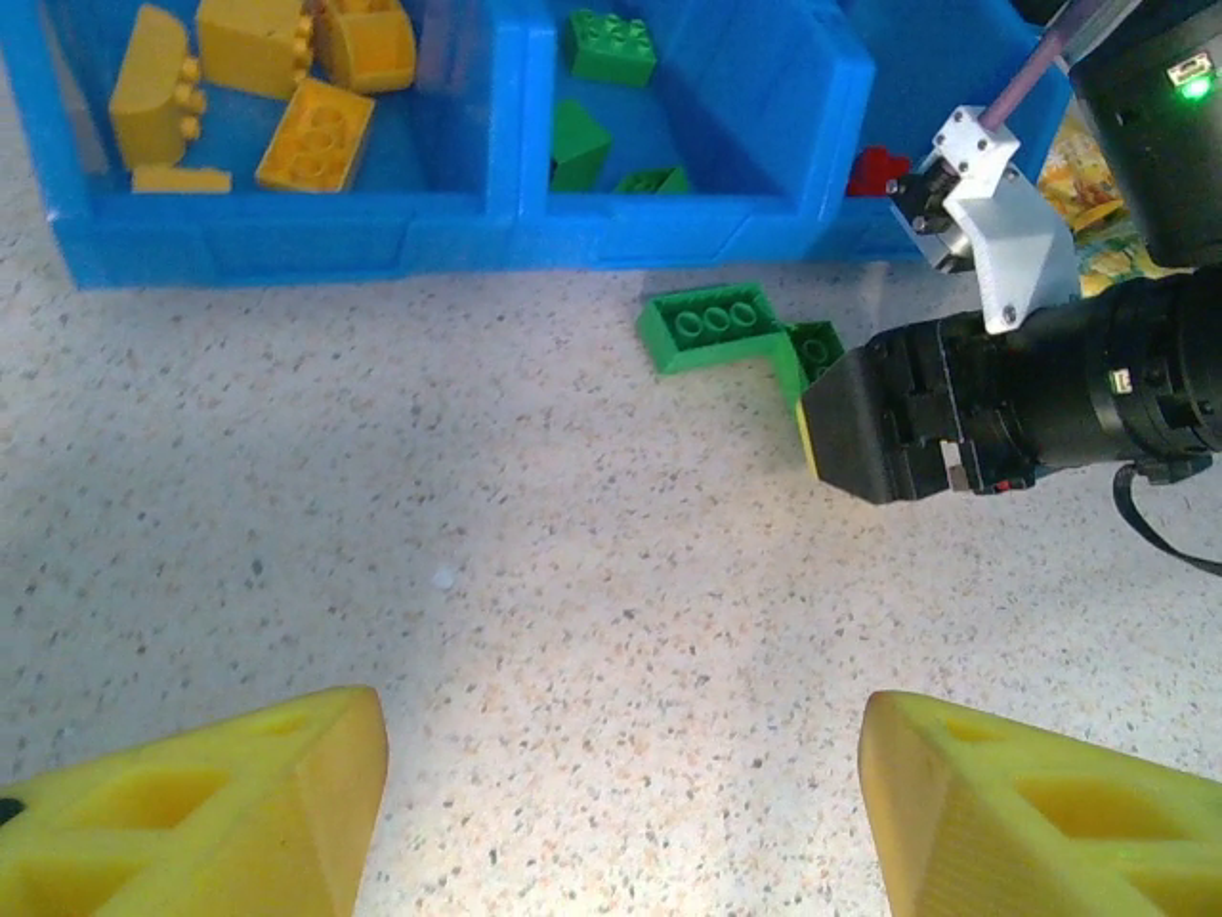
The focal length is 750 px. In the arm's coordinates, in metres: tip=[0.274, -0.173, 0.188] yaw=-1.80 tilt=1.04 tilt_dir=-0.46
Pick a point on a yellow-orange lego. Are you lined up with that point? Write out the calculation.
Yellow-orange lego: pixel (159, 104)
Where the gripper would land if lowered straight down: (426, 820)
Offset right in the image ≈ -0.140 m
Offset up in the image ≈ 0.240 m
Image right, in the arm's axes = (cos(yaw), sin(yaw)) = (cos(-1.80), sin(-1.80)) = (-0.227, -0.974)
Image up, in the arm's axes = (-sin(yaw), cos(yaw)) = (0.974, -0.227)
Move = offset right * image right + offset up * image up = -0.140 * (-0.227, -0.974) + 0.240 * (0.974, -0.227) = (0.266, 0.082) m
Target = tip + move = (0.274, -0.173) + (0.266, 0.082) = (0.540, -0.091) m
Length of the move = sqrt(0.266^2 + 0.082^2) = 0.278 m
Lined up (within 0.02 m)? 0.278 >= 0.02, so no
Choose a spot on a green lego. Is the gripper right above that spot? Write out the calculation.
Green lego: pixel (608, 48)
Where the gripper would land if lowered straight down: (426, 820)
Offset right in the image ≈ 0.044 m
Offset up in the image ≈ 0.390 m
Image right, in the arm's axes = (cos(yaw), sin(yaw)) = (cos(-1.80), sin(-1.80)) = (-0.227, -0.974)
Image up, in the arm's axes = (-sin(yaw), cos(yaw)) = (0.974, -0.227)
Move = offset right * image right + offset up * image up = 0.044 * (-0.227, -0.974) + 0.390 * (0.974, -0.227) = (0.370, -0.131) m
Target = tip + move = (0.274, -0.173) + (0.370, -0.131) = (0.644, -0.304) m
Length of the move = sqrt(0.370^2 + (-0.131)^2) = 0.393 m
Lined up (within 0.02 m)? 0.393 >= 0.02, so no
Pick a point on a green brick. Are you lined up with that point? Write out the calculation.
Green brick: pixel (715, 325)
Where the gripper would land if lowered straight down: (426, 820)
Offset right in the image ≈ 0.105 m
Offset up in the image ≈ 0.215 m
Image right, in the arm's axes = (cos(yaw), sin(yaw)) = (cos(-1.80), sin(-1.80)) = (-0.227, -0.974)
Image up, in the arm's axes = (-sin(yaw), cos(yaw)) = (0.974, -0.227)
Move = offset right * image right + offset up * image up = 0.105 * (-0.227, -0.974) + 0.215 * (0.974, -0.227) = (0.186, -0.151) m
Target = tip + move = (0.274, -0.173) + (0.186, -0.151) = (0.460, -0.324) m
Length of the move = sqrt(0.186^2 + (-0.151)^2) = 0.240 m
Lined up (within 0.02 m)? 0.240 >= 0.02, so no
